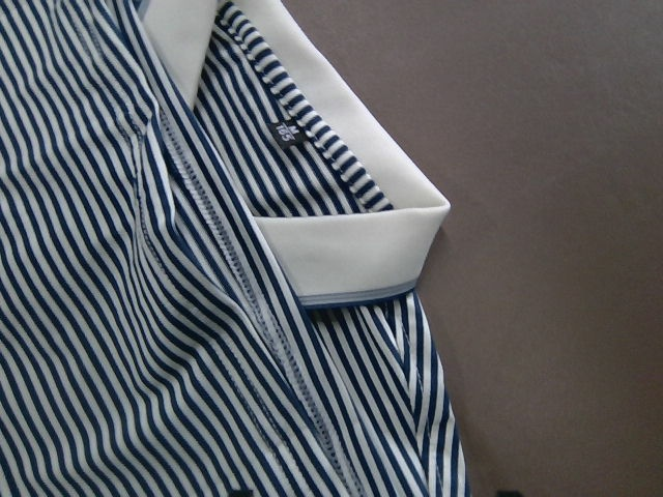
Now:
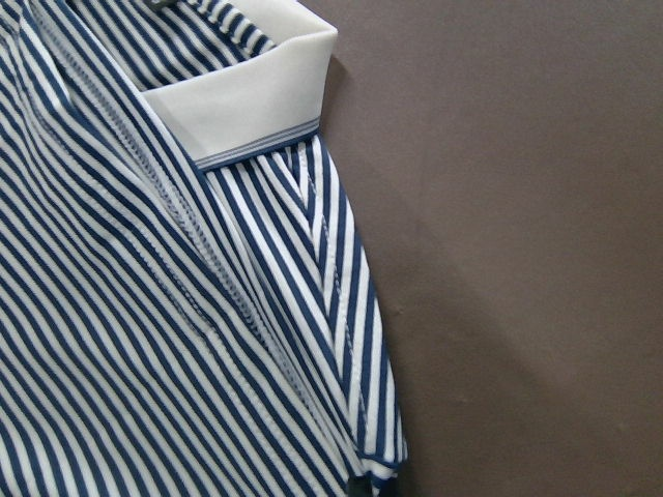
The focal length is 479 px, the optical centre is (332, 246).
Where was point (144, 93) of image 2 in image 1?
[257, 219]
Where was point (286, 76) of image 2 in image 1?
[397, 238]
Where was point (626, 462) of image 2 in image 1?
out of view
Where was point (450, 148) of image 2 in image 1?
[530, 328]
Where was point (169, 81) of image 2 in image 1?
[281, 210]
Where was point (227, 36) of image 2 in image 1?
[346, 184]
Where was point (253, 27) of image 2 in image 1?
[372, 183]
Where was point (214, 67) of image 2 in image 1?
[328, 208]
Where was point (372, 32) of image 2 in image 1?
[475, 204]
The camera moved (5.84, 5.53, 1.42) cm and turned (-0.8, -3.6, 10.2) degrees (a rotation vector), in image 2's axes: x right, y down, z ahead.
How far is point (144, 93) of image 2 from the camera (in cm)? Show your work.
In image 1: (257, 219)
Lens distortion: small
With the camera's turn undone = (257, 219) rotated by (0.8, 3.6, -10.2) degrees = (283, 224)
Shift in x = 283 - 144 = 139 px
Pixels from centre = 283 - 332 = -49 px
Depth = (focal length * move right - pixels from centre * move ahead) / shift = (479 * 5.84 - (-49) * 1.42) / 139 = (2797.36 - (-69.58)) / 139 = 2866.94 / 139 = 20.6 cm
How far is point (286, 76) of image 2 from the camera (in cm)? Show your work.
In image 1: (397, 238)
Lens distortion: small
With the camera's turn undone = (397, 238) rotated by (0.8, 3.6, -10.2) degrees = (425, 217)
Shift in y = 217 - 76 = 141 px
Pixels from centre = 217 - 246 = -29 px
Depth = (focal length * move down - pixels from centre * move ahead) / shift = (479 * 5.53 - (-29) * 1.42) / 141 = (2648.87 - (-41.18)) / 141 = 2690.05 / 141 = 19.1 cm
